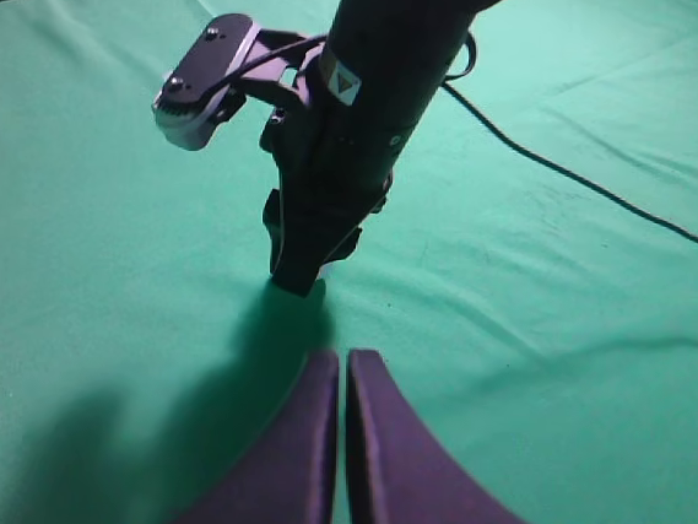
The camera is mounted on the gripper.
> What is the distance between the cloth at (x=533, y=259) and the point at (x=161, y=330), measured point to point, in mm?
About 263 millimetres.
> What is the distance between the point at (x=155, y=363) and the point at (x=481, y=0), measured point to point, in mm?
About 270 millimetres.
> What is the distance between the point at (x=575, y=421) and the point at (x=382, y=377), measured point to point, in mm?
About 306 millimetres.
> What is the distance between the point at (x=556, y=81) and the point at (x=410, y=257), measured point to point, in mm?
About 271 millimetres.
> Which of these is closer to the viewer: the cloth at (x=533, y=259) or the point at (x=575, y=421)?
The point at (x=575, y=421).
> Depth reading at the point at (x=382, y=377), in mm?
About 105 millimetres.
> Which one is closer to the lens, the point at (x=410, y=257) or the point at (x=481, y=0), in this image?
The point at (x=481, y=0).
